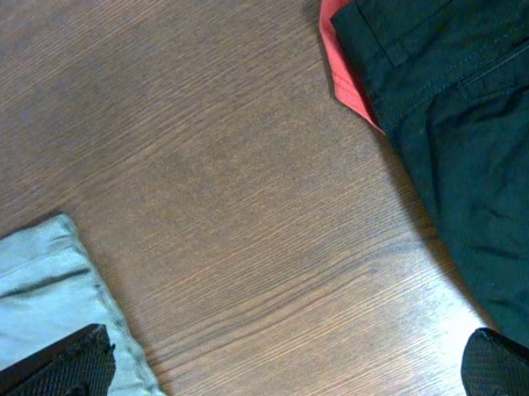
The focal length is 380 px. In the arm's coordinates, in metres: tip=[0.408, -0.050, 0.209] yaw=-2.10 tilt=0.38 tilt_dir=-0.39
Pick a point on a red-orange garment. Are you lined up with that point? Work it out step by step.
Red-orange garment: at (349, 87)
Going straight down, the gripper lands at: (303, 235)
Gap right in the picture ≈ 0.036 m
Gap up in the picture ≈ 0.117 m
Picture right, in the arm's axes = (cos(yaw), sin(yaw)) = (cos(-2.10), sin(-2.10)) = (-0.505, -0.863)
Picture up, in the arm's axes = (-sin(yaw), cos(yaw)) = (0.863, -0.505)
Move = gap right · picture right + gap up · picture up = 0.036 · (-0.505, -0.863) + 0.117 · (0.863, -0.505) = (0.083, -0.090) m
Target = tip + move = (0.408, -0.050) + (0.083, -0.090) = (0.491, -0.140) m
Length of the move = √(0.083² + (-0.090)²) = 0.122 m
Lined up (within 0.02 m)? 0.122 ≥ 0.02, so no
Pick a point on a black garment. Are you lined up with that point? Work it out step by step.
Black garment: at (514, 85)
Going straight down, the gripper lands at: (303, 235)
Gap right in the picture ≈ 0.146 m
Gap up in the picture ≈ 0.110 m
Picture right, in the arm's axes = (cos(yaw), sin(yaw)) = (cos(-2.10), sin(-2.10)) = (-0.505, -0.863)
Picture up, in the arm's axes = (-sin(yaw), cos(yaw)) = (0.863, -0.505)
Move = gap right · picture right + gap up · picture up = 0.146 · (-0.505, -0.863) + 0.110 · (0.863, -0.505) = (0.021, -0.182) m
Target = tip + move = (0.408, -0.050) + (0.021, -0.182) = (0.429, -0.232) m
Length of the move = √(0.021² + (-0.182)²) = 0.183 m
Lined up (within 0.02 m)? 0.183 ≥ 0.02, so no
